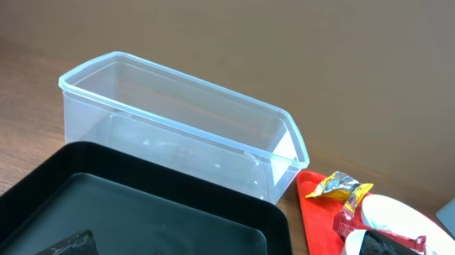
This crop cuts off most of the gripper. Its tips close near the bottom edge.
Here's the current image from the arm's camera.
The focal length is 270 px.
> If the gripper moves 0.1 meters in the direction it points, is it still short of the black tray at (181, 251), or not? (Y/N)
Y
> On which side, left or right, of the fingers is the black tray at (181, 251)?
left
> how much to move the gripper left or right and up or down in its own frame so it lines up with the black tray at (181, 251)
left by 0.052 meters, down by 0.152 meters
